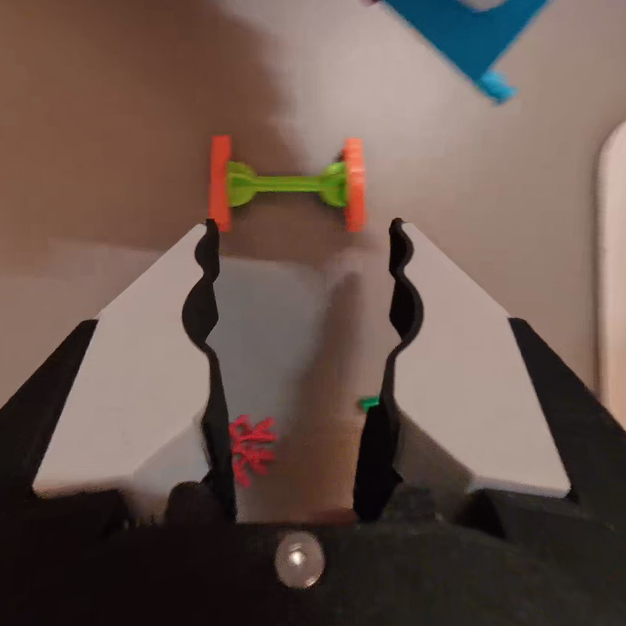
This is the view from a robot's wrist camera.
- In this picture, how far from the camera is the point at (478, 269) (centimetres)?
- Around 18.6 cm
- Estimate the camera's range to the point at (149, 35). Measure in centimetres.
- Around 16.5 cm
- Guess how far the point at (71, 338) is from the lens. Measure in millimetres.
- Around 85 mm
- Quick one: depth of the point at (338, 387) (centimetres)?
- Around 18.3 cm
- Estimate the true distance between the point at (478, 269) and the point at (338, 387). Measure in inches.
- Around 3.1 in
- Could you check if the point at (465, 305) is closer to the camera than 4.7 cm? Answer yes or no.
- No
